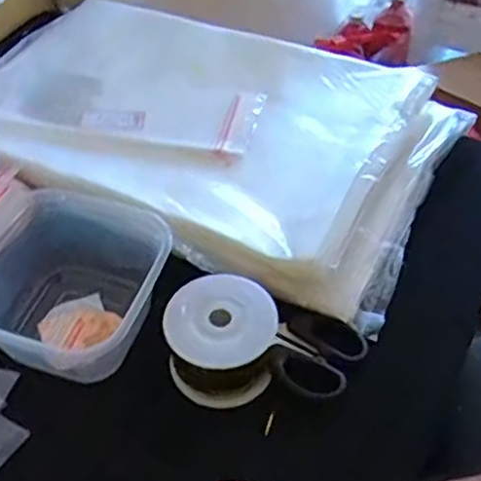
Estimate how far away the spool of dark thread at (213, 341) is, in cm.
41.3
